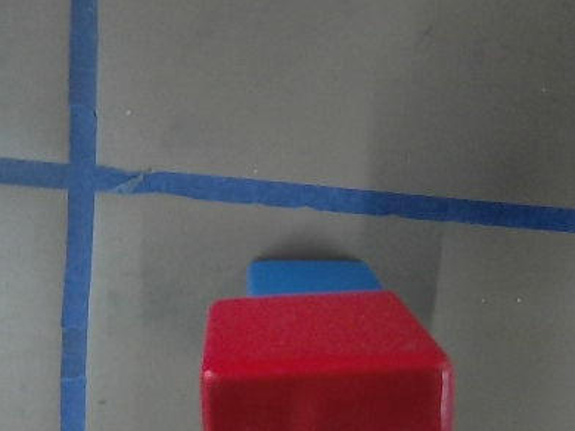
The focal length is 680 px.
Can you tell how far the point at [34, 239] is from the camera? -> 10.3 in
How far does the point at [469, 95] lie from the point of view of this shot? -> 10.4 in
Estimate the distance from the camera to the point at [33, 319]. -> 10.7 in
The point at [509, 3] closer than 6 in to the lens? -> no
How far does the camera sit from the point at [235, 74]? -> 10.0 in
